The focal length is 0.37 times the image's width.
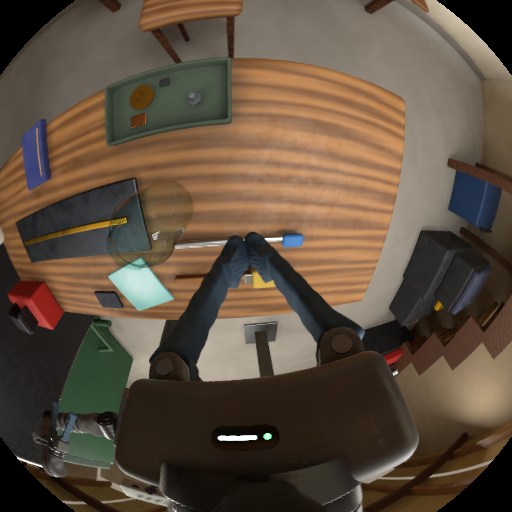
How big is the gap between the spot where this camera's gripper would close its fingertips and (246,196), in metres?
0.235

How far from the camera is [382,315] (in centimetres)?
222.4

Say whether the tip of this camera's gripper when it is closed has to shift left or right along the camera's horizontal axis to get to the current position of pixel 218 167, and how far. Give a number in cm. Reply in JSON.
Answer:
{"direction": "left", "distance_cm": 6.6}

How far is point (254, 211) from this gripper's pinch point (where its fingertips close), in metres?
0.240

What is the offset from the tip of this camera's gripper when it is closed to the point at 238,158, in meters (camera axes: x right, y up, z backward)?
(-0.026, 0.184, -0.160)

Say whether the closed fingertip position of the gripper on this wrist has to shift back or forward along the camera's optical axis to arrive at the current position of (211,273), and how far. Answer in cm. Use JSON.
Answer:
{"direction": "back", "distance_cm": 4.6}

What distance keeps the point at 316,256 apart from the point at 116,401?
2.901 metres

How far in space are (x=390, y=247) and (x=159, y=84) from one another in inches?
81.30

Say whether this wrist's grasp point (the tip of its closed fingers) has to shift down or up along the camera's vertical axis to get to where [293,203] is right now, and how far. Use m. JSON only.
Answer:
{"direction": "up", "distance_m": 0.108}

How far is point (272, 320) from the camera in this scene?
1.900m

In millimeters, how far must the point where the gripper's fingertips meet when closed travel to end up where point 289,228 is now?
274

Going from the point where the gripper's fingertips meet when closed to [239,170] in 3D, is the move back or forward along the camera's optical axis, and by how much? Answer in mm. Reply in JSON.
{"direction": "forward", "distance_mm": 173}

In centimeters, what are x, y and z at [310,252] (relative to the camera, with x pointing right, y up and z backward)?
(14.0, 0.9, -47.2)

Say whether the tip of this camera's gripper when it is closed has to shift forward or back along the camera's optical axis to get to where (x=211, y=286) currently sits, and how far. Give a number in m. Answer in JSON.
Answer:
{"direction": "back", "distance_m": 0.057}

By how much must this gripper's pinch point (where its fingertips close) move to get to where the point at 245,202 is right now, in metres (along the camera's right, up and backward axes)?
(-0.013, 0.105, -0.211)

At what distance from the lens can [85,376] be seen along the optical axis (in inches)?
44.15

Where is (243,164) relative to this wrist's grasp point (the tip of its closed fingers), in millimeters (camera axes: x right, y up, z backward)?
(-16, 174, -167)

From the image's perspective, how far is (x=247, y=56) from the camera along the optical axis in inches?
27.07

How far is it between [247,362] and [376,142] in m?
2.749

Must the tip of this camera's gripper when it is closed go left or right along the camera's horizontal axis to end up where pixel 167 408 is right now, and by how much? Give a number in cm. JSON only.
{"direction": "left", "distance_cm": 2.0}
